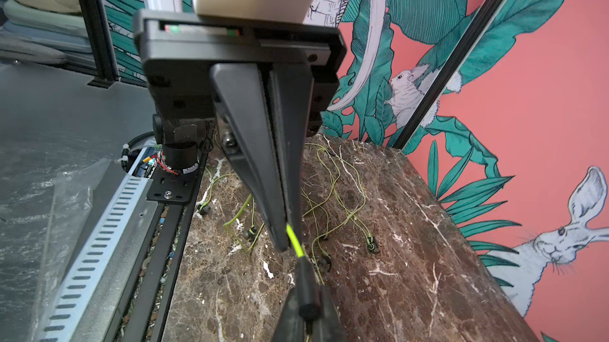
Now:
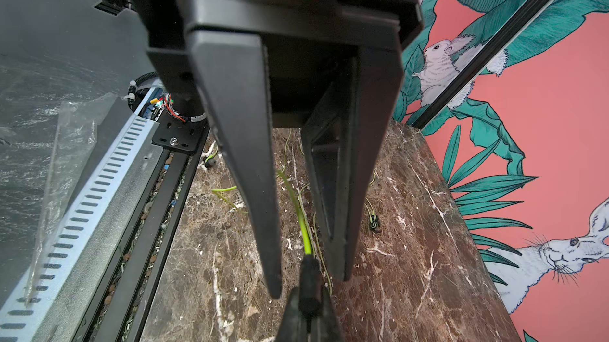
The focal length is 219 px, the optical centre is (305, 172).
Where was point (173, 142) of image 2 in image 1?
[167, 196]
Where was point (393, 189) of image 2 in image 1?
[385, 209]
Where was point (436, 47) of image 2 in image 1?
[399, 77]
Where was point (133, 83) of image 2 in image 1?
[126, 146]
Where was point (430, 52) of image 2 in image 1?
[395, 81]
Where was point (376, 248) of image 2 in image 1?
[378, 269]
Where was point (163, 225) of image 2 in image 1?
[163, 279]
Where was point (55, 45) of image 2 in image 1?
[51, 123]
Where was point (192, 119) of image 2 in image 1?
[184, 171]
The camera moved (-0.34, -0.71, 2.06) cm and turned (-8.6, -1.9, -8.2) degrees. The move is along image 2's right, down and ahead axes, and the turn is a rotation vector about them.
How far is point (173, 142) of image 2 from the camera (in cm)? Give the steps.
Match in image 1: (167, 196)
Lens distortion: small
With the camera's turn undone = (167, 196) rotated by (8.6, 1.9, 8.2) degrees = (177, 144)
Shift in x = 177 − 173 = 4 px, too small to triangulate
Estimated depth ≈ 39.7 cm
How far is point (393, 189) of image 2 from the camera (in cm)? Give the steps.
Match in image 1: (385, 209)
Lens distortion: small
With the camera's turn undone = (385, 209) rotated by (8.6, 1.9, 8.2) degrees = (388, 188)
Shift in x = 388 − 393 = -5 px, too small to triangulate
Estimated depth ≈ 57.8 cm
